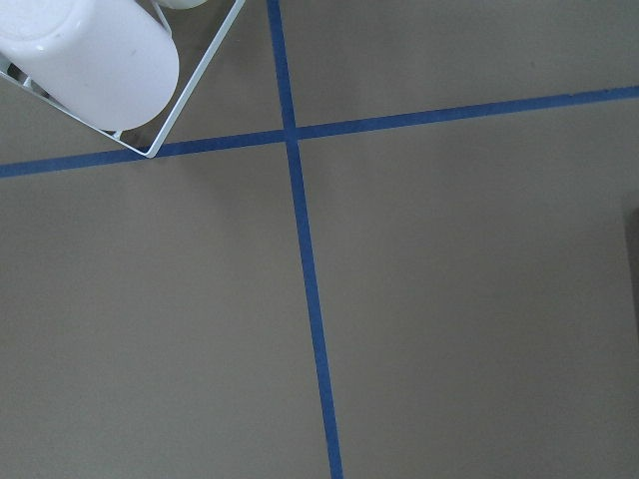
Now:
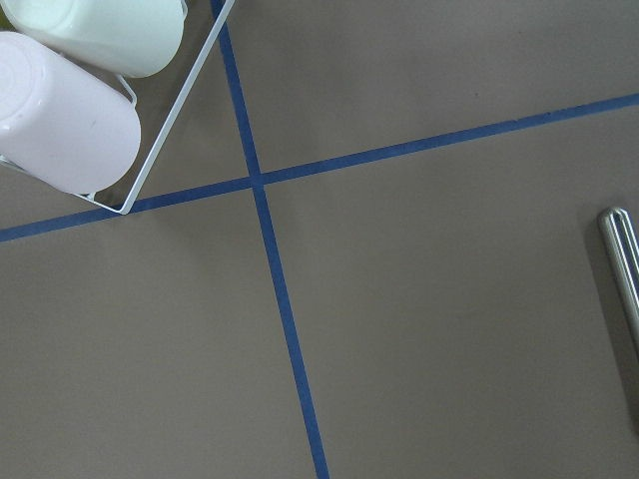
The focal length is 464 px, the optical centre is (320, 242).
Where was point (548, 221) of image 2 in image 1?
[591, 205]
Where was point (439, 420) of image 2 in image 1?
[455, 397]
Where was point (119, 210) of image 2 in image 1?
[145, 152]
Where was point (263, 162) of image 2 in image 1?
[299, 115]
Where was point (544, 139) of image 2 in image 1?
[598, 118]
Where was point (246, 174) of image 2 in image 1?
[280, 126]
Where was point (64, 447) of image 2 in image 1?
[75, 390]
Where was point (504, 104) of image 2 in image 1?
[560, 76]
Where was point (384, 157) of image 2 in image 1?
[428, 121]
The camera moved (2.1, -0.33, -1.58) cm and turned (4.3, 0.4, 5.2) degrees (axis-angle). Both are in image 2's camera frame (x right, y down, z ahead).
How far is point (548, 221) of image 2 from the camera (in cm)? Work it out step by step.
Match in image 1: (591, 205)
Lens distortion: small
Without the rotation = (591, 205) rotated by (-4.3, -0.4, -5.2) degrees = (582, 216)
Shift in x = 582 - 548 = 34 px
Pixels from centre = 582 - 320 = 262 px
Depth = (focal length * move right - pixels from centre * move ahead) / shift = (464 * 2.1 - 262 * (-1.58)) / 34 = (974.4 - (-413.96)) / 34 = 1388.36 / 34 = 40.8 cm
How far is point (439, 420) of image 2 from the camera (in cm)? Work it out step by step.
Match in image 1: (455, 397)
Lens distortion: small
Without the rotation = (455, 397) rotated by (-4.3, -0.4, -5.2) degrees = (471, 423)
Shift in x = 471 - 439 = 32 px
Pixels from centre = 471 - 320 = 151 px
Depth = (focal length * move right - pixels from centre * move ahead) / shift = (464 * 2.1 - 151 * (-1.58)) / 32 = (974.4 - (-238.58)) / 32 = 1212.98 / 32 = 37.9 cm
